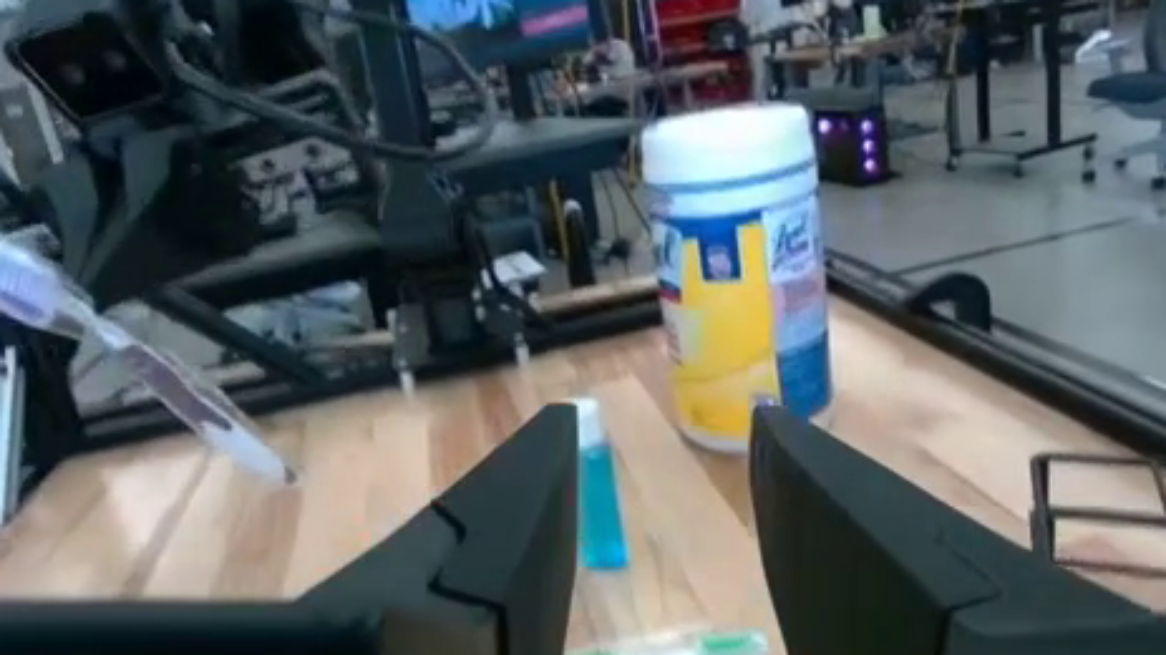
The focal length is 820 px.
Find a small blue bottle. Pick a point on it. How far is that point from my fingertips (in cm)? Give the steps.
Where the fingertips would meet: pixel (667, 437), depth ≈ 10.9 cm
Small blue bottle: pixel (600, 535), depth ≈ 44.1 cm
Forward = object depth − fingertip depth = 44.1 − 10.9 = 33.2 cm
Right of the fingertips ≈ -0.4 cm
Down from the fingertips ≈ 10.9 cm
Total distance = √(forward² + right² + down²) = √(33.2² + (-0.4)² + 10.9²) = 34.9 cm
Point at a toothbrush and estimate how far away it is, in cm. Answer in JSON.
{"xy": [718, 651], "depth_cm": 36.8}
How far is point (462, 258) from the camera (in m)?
0.762
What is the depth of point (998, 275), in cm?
322.2
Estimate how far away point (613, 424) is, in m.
0.612
